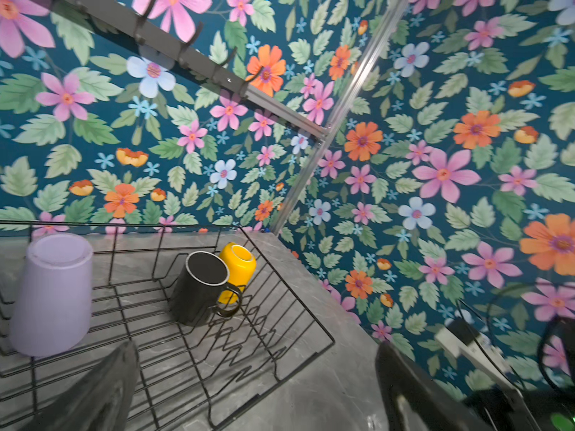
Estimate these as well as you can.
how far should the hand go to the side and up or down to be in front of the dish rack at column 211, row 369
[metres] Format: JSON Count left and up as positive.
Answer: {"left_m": 0.077, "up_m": -0.312}
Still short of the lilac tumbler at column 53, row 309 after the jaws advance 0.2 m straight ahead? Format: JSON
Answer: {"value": false}
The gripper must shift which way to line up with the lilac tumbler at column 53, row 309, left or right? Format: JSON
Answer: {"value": "left"}
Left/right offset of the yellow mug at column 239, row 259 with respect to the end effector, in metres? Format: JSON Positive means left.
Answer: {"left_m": 0.032}
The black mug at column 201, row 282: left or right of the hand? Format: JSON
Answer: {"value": "left"}
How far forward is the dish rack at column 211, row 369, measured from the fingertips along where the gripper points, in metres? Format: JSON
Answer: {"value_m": 0.199}
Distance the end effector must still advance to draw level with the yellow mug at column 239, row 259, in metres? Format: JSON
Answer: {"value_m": 0.333}
